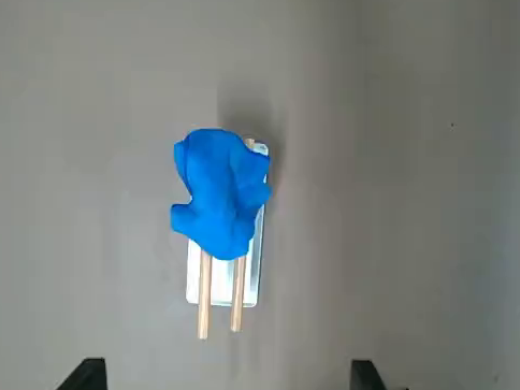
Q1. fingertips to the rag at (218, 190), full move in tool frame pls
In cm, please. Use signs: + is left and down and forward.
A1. 3.2, -5.7, 28.4

